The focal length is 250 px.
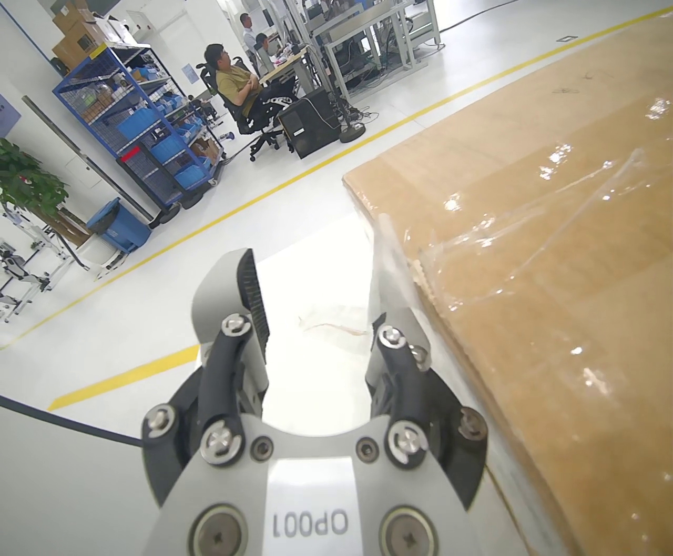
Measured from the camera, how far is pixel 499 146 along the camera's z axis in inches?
5.31

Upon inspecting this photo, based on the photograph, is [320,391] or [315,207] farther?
[315,207]

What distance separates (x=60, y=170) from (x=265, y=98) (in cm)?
239.3

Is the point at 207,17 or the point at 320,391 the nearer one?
the point at 320,391

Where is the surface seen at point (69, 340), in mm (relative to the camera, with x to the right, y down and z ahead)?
(-2335, 626, 2198)

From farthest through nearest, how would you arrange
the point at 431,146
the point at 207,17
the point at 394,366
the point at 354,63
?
the point at 207,17, the point at 354,63, the point at 431,146, the point at 394,366

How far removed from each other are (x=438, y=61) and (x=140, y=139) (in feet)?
11.481

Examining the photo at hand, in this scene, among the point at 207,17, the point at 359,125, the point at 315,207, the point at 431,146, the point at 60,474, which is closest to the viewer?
the point at 431,146

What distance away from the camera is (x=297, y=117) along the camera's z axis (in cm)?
229.0

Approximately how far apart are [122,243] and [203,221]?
1201 millimetres

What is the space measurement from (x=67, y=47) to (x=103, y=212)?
170.7cm

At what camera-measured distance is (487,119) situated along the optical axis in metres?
0.156

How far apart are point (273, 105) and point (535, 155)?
3.407 meters

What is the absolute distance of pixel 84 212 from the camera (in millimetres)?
2840

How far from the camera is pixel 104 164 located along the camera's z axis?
278.3 cm

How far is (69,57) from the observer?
222.1cm

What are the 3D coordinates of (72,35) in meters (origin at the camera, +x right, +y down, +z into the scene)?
(-2.478, -2.378, 2.116)

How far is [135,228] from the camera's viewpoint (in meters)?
3.011

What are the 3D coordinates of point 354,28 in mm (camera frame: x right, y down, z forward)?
(358, -2519, 2452)

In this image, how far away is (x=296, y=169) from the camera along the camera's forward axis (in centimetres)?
237.8

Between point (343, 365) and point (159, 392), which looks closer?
point (343, 365)

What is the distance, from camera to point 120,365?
158.1cm

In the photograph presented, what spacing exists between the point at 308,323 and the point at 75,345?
277.7 cm
